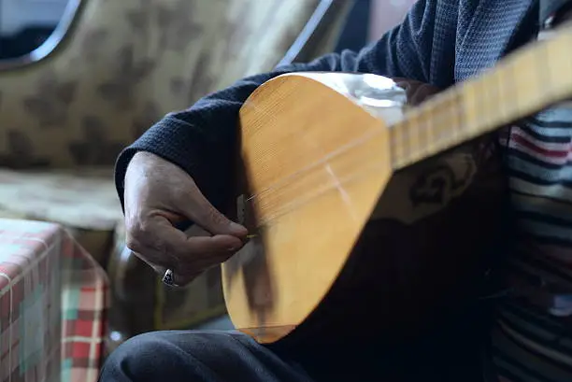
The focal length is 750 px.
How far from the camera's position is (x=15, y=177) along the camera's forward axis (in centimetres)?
145

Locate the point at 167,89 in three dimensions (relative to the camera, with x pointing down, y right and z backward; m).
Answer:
(-0.22, -0.26, -1.62)

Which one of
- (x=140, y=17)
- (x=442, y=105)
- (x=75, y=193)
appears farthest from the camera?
(x=140, y=17)

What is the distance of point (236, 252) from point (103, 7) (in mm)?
992

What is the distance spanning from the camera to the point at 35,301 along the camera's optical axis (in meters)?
0.85

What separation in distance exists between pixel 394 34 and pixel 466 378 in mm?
424

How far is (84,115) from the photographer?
1.61 meters

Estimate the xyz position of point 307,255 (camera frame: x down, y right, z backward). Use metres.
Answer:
(0.06, 0.02, -0.65)

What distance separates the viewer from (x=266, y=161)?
0.76m

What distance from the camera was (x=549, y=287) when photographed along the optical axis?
569 mm

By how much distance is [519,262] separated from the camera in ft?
1.96

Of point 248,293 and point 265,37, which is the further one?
point 265,37

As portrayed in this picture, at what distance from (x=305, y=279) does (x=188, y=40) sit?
1074 millimetres

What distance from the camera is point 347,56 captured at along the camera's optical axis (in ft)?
3.14

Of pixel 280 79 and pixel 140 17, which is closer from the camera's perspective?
pixel 280 79

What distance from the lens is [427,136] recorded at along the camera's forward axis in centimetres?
46

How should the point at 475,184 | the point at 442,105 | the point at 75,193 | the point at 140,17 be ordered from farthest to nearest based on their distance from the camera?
1. the point at 140,17
2. the point at 75,193
3. the point at 475,184
4. the point at 442,105

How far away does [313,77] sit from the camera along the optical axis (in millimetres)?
667

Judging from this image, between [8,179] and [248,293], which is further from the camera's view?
[8,179]

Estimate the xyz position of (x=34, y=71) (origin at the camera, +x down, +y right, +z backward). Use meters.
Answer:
(-0.25, -0.53, -1.59)

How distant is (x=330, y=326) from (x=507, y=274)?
0.15 metres

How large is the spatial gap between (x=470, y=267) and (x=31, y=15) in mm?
2145

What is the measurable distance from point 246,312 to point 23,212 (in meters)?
0.56
